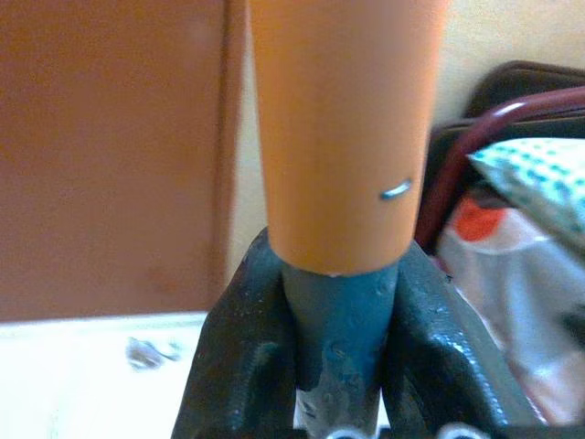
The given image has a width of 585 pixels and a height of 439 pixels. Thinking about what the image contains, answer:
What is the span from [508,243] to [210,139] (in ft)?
2.069

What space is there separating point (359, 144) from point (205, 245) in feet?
3.041

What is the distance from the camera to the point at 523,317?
2.173ft

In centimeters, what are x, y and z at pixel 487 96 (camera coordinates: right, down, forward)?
(43.3, -28.1, 83.7)

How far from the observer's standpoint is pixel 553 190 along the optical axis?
0.632 m

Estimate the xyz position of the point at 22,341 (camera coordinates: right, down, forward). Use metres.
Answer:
(-0.684, 0.302, 0.920)

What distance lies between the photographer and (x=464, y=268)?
0.799 metres

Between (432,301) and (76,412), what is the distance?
998 millimetres

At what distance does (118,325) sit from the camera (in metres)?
1.004

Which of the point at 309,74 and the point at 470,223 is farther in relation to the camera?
the point at 470,223

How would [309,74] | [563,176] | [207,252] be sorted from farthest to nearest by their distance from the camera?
1. [207,252]
2. [563,176]
3. [309,74]

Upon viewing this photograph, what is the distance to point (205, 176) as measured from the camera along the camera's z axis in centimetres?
84.1

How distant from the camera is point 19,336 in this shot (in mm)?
932

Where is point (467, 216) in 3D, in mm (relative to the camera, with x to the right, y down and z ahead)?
(369, -9, 799)

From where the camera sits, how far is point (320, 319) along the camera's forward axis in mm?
61

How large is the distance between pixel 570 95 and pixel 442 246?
1.374 feet

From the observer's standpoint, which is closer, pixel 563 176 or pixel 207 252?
pixel 563 176

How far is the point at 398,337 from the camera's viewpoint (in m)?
0.064

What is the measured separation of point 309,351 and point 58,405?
999 millimetres

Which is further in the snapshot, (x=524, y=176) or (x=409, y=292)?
(x=524, y=176)

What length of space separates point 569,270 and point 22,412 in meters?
1.108

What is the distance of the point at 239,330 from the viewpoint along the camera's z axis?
59 mm

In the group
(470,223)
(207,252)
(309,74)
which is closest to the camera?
(309,74)
